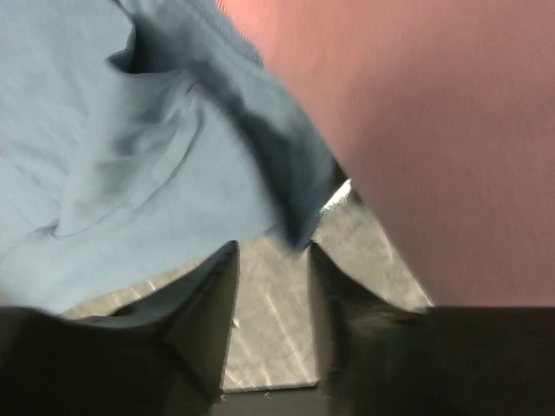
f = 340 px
Q: Could you check which is nearer to the camera, the spot at (179, 338) or the spot at (159, 215)? Format: JSON
A: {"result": "spot at (179, 338)"}
Q: Need the closer of the spot at (239, 378) and the spot at (125, 92) to the camera. Format: JSON
A: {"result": "spot at (125, 92)"}
Q: am i right that the spot at (419, 217) is further from camera than the spot at (194, 193)
Format: JSON
A: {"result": false}
Q: how far the spot at (179, 338) from the spot at (419, 217)
(in mm) Format: JSON
A: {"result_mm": 68}
Q: what's the real distance the spot at (159, 215) to the spot at (406, 135)
(in mm) Format: JSON
A: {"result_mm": 171}
